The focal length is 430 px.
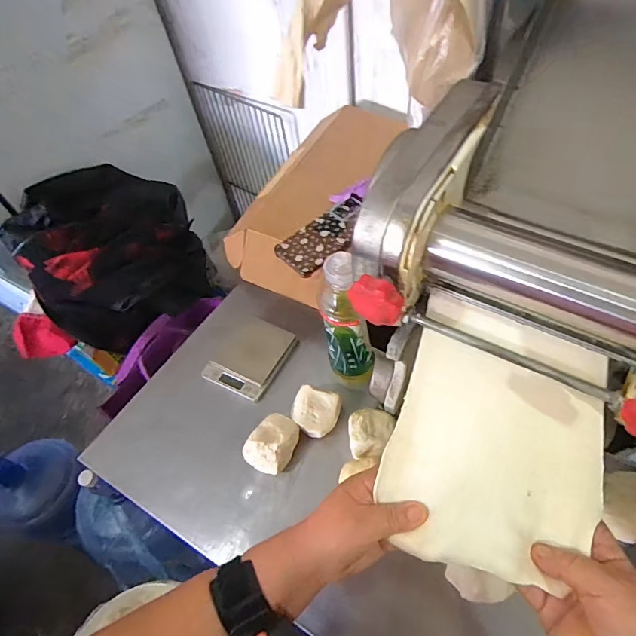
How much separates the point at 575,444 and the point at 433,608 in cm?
61.2

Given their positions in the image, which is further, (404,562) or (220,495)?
(404,562)

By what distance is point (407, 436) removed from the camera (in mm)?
354

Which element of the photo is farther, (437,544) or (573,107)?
(573,107)

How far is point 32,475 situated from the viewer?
1041 mm

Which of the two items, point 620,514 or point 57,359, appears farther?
point 57,359

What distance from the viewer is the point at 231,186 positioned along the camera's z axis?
4.569ft

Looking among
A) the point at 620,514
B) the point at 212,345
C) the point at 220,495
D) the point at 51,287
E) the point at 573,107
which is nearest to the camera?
the point at 573,107

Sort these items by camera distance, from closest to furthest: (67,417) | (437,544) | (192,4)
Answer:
(437,544), (192,4), (67,417)

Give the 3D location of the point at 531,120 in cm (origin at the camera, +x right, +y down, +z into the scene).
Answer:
(19.4, -17.4, 39.3)

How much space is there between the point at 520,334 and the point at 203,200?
45.00 inches

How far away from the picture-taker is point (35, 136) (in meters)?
0.961

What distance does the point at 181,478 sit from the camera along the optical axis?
1.973 feet

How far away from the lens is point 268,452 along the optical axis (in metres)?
0.547

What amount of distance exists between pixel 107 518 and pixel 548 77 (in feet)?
3.575

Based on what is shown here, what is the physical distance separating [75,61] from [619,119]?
1.020m

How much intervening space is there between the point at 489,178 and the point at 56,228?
85.4cm

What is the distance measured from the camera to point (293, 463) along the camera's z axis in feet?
1.896

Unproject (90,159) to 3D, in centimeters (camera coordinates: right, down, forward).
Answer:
(-51.1, -35.0, 107.4)

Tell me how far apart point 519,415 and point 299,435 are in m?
0.318

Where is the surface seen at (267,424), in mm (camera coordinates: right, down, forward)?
(-64, 145, 568)

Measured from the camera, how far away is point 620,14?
385 mm

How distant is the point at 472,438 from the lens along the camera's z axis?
1.121 ft
